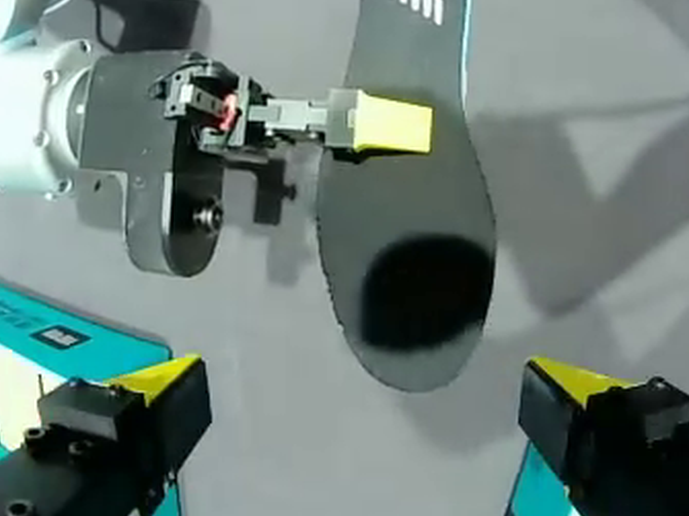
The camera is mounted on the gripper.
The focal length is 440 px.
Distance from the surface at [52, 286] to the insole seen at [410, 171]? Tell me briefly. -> roughly 49.2 centimetres
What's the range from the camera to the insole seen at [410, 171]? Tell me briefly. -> I'd say 20.4 centimetres.
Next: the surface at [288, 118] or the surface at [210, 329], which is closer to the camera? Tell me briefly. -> That would be the surface at [288, 118].
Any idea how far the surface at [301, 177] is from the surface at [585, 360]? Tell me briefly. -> About 34.3 centimetres, straight-line.
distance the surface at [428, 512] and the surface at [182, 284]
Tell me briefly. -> Around 37.0 centimetres, point to point.
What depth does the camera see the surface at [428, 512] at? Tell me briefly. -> The depth is 43.0 centimetres.
